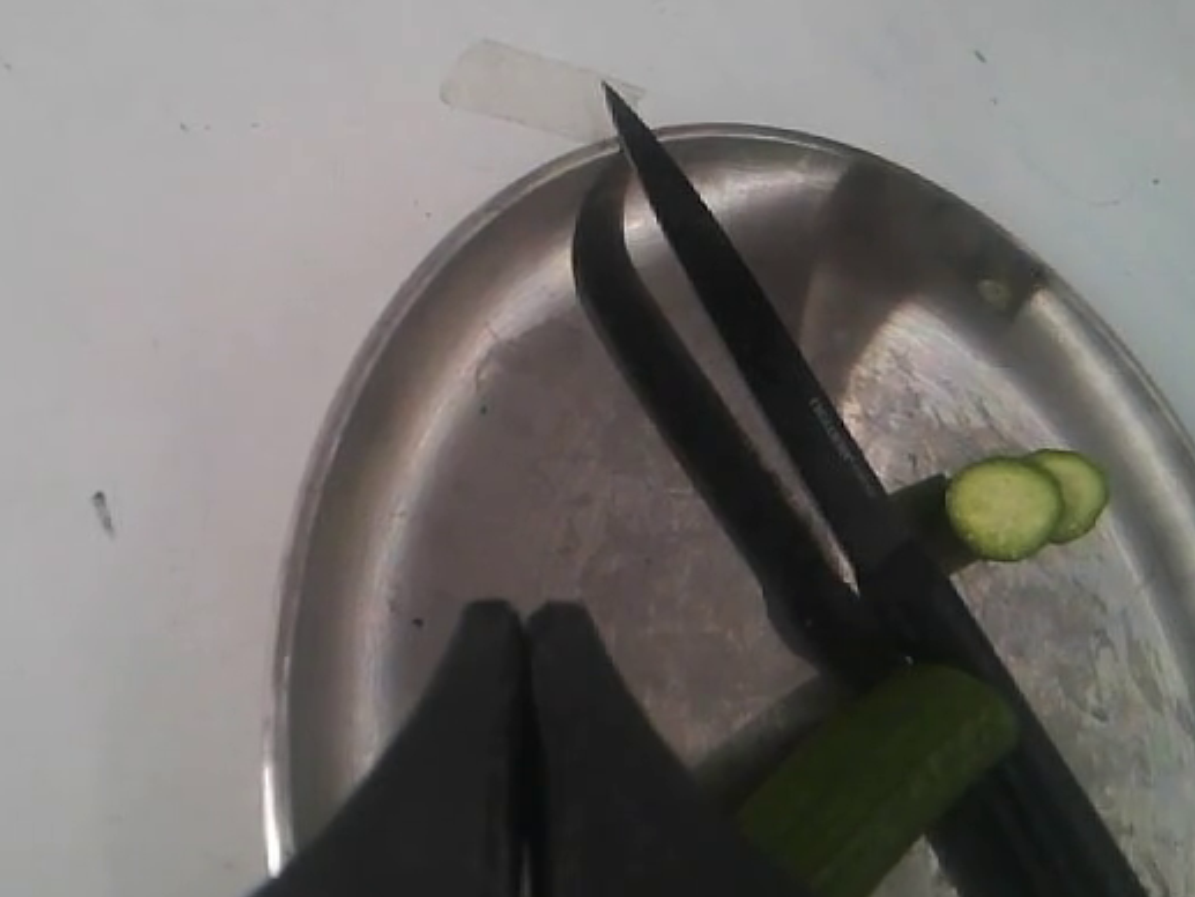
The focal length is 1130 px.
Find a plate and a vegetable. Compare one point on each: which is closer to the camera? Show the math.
Plate: pixel (491, 463), depth ≈ 21.7 cm
Vegetable: pixel (1004, 502), depth ≈ 25.2 cm
Comparison: 21.7 < 25.2
Closer to the camera: plate
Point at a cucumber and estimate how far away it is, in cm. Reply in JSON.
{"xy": [886, 768], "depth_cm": 20.4}
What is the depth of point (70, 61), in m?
0.21
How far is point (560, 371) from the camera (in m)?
0.23
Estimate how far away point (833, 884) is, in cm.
18.7
